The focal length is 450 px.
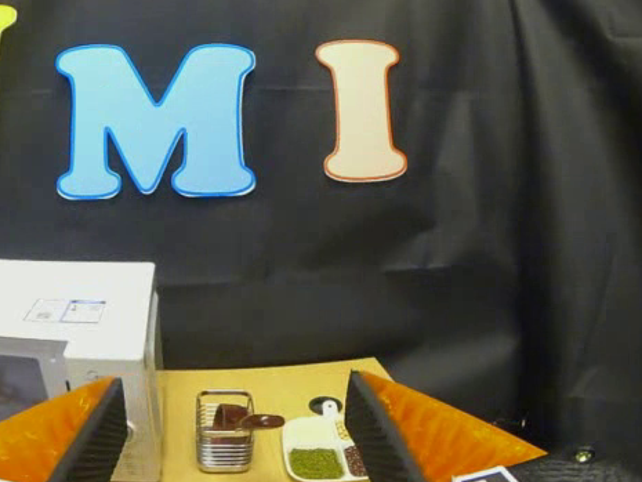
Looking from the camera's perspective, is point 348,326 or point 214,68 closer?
point 214,68

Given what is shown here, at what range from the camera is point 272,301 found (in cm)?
80.2

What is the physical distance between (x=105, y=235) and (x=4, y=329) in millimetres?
346

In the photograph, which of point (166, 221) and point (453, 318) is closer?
point (166, 221)

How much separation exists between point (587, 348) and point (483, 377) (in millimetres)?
297

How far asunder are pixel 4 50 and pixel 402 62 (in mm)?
752

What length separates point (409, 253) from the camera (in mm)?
891

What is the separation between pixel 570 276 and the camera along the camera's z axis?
764 millimetres

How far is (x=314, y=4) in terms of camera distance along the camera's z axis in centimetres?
72.3

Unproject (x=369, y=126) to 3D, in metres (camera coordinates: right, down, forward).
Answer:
(0.097, -0.242, 0.806)

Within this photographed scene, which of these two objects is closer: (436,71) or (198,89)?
(198,89)

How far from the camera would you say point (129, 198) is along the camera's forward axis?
0.671 m

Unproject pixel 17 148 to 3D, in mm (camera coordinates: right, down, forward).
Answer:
(-494, -166, 581)

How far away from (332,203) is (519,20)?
0.628m

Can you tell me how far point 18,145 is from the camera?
581 mm

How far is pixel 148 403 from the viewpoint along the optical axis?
40.1cm

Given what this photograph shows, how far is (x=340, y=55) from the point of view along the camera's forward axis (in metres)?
0.759

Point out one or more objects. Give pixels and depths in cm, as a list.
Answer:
- white microwave oven [10, 326]: 35.7 cm
- brown spoon [229, 417]: 50.4 cm
